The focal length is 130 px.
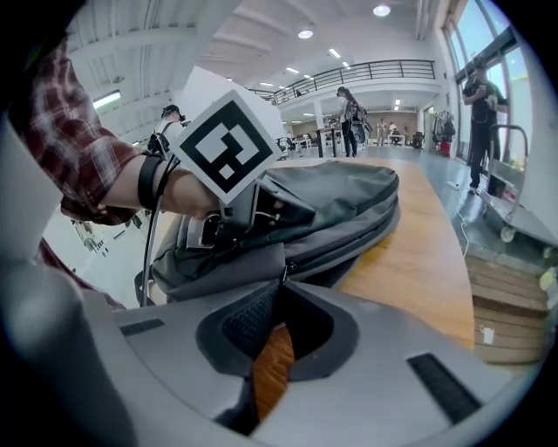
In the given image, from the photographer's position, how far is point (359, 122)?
2.077 metres

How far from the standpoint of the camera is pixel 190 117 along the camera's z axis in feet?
7.075
